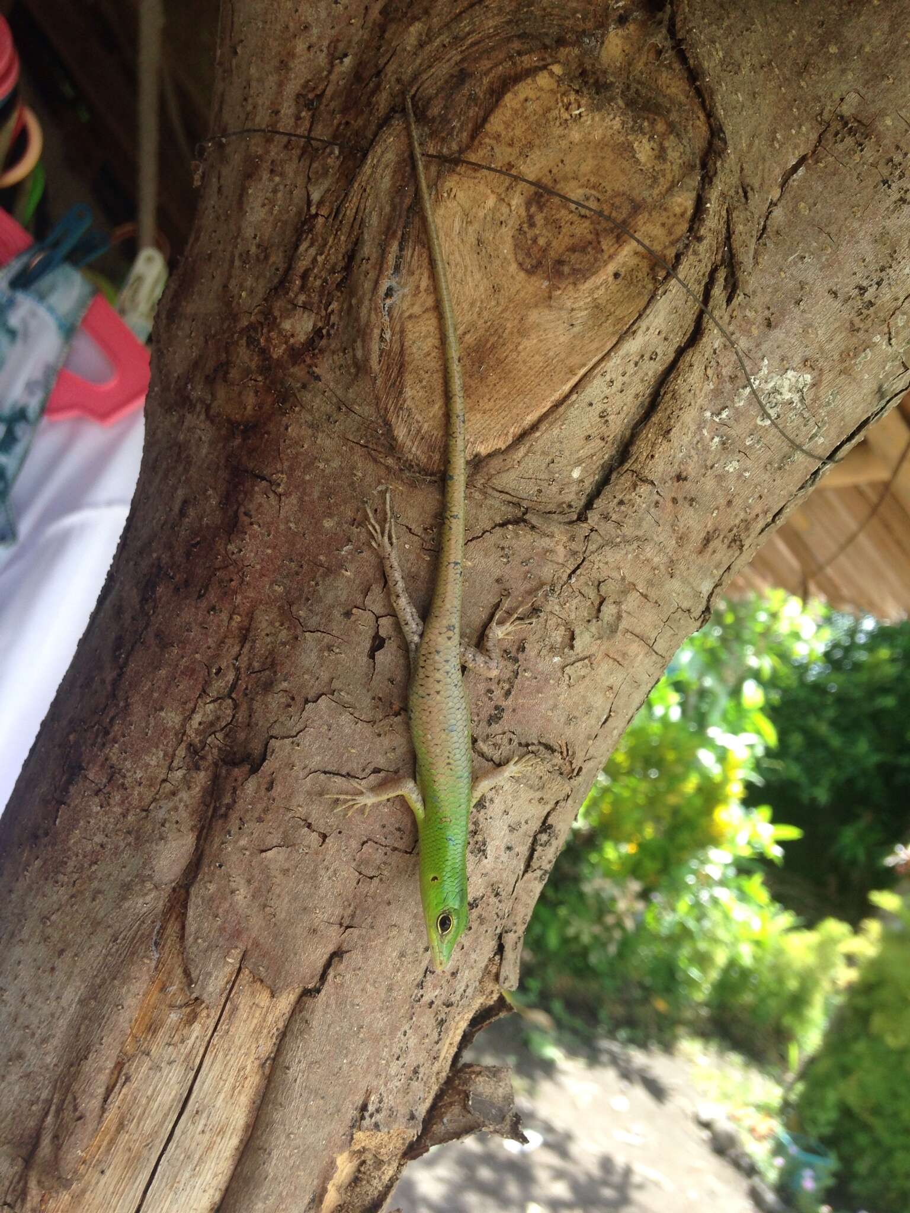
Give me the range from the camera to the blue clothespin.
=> 74.0 centimetres
